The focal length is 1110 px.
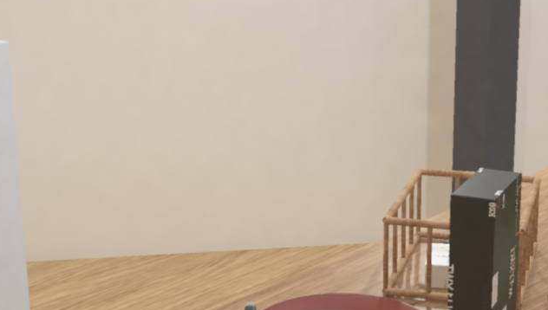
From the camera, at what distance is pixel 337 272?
4.305 ft

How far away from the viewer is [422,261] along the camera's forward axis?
52.88 inches

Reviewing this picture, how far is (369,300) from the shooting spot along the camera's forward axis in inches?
46.99

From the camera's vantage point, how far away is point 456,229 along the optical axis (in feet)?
3.287

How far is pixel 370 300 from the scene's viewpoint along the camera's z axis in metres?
1.192

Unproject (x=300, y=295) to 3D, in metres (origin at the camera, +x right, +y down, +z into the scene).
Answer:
(0.030, 0.158, 1.246)

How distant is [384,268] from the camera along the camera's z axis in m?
1.232

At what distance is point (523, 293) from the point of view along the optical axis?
122.1 centimetres

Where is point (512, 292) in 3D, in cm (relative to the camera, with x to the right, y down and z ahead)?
(22.7, 13.1, 107.1)

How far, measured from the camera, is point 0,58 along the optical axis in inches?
101.92

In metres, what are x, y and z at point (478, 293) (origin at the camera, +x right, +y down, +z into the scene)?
(0.184, 0.125, 1.009)

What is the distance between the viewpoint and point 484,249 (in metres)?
0.995
